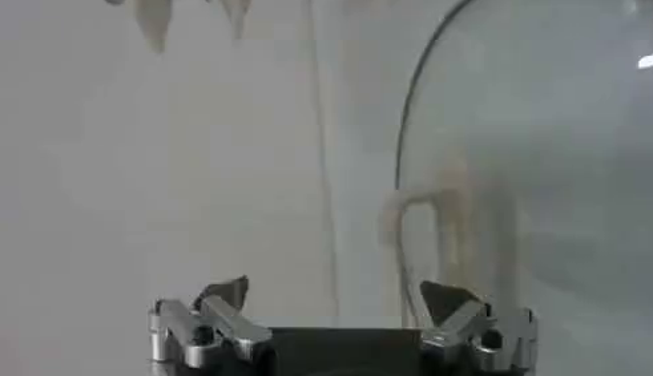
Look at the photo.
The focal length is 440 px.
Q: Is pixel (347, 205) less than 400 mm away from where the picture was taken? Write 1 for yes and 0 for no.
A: 0
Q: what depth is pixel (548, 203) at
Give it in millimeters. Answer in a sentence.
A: The depth of pixel (548, 203) is 218 mm.
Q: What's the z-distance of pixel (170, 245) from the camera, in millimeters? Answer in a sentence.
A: The camera is separated from pixel (170, 245) by 639 mm.
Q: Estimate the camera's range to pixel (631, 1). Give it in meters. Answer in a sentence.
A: Pixel (631, 1) appears at a camera distance of 0.161 m.
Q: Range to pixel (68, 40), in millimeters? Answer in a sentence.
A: The distance from the camera to pixel (68, 40) is 575 mm.
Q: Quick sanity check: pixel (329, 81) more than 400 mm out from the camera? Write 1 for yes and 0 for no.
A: 1
